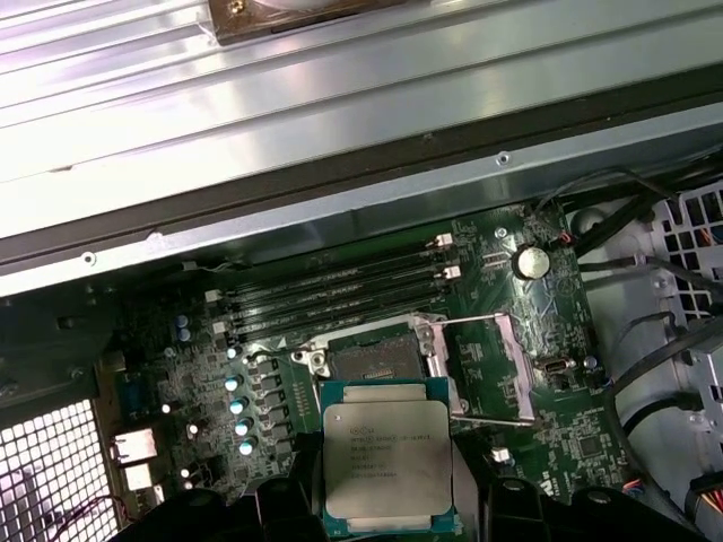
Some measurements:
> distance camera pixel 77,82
322 mm
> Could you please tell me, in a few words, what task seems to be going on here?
Installing or removing a CPU
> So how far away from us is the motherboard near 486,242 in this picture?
290 mm
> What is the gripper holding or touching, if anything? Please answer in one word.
CPU
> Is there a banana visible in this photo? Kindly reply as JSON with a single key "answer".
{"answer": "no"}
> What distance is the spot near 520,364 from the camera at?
287 mm
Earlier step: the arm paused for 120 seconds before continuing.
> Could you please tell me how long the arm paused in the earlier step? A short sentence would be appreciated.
The arm paused for 120 seconds.
